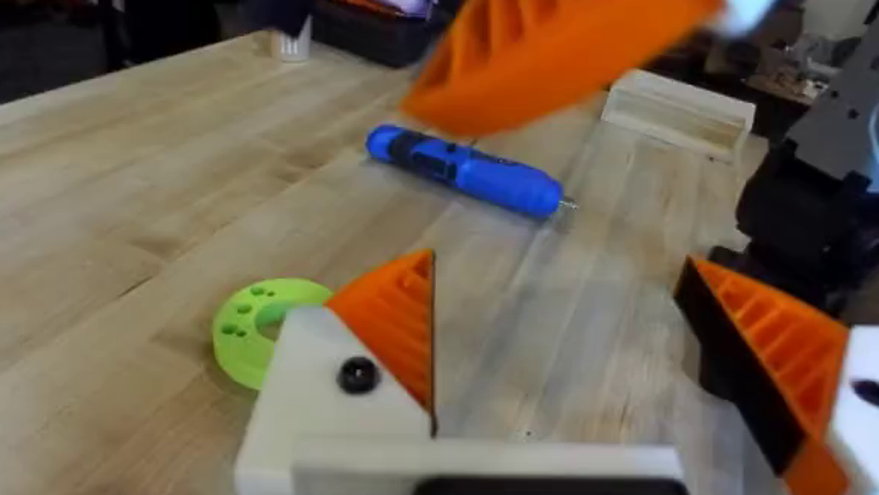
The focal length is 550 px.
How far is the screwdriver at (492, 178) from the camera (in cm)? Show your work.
True size ≈ 23.0 cm
Edges: (367, 136), (576, 206)
Size in pixels = √((576 - 367)² + (206 - 136)²) = 220 px
Depth = focal length × true size / size in pixels = 550 × 23.0 / 220 = 57.5 cm
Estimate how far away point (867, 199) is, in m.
0.346
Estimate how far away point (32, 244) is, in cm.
40.6
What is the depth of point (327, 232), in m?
0.475
